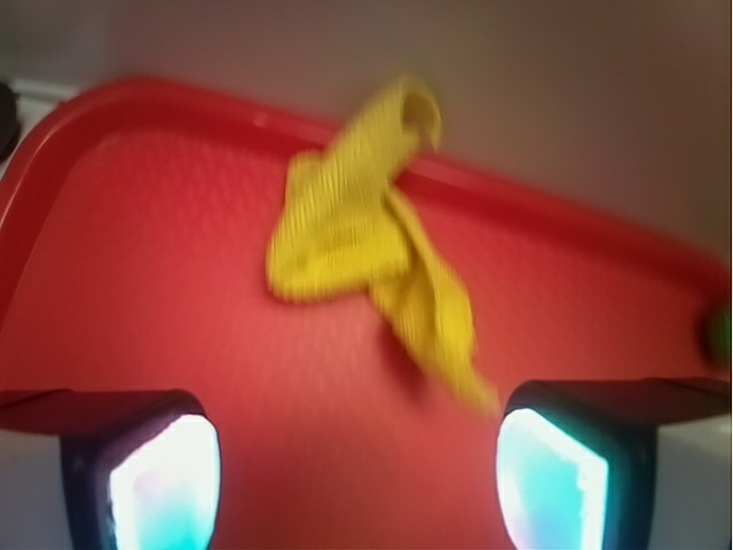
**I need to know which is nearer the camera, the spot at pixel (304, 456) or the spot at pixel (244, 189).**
spot at pixel (304, 456)

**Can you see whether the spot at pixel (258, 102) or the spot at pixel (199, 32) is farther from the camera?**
spot at pixel (258, 102)

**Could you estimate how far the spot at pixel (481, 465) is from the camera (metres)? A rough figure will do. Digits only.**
0.16

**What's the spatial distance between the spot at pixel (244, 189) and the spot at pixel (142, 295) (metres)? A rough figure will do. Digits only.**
0.06

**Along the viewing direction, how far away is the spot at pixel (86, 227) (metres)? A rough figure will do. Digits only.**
0.16

